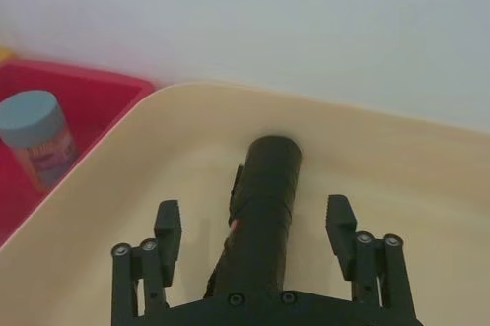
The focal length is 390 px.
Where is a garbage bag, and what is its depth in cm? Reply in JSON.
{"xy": [261, 208], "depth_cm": 26.5}
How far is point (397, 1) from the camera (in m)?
0.237
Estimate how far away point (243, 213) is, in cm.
26.7
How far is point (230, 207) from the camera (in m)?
0.299
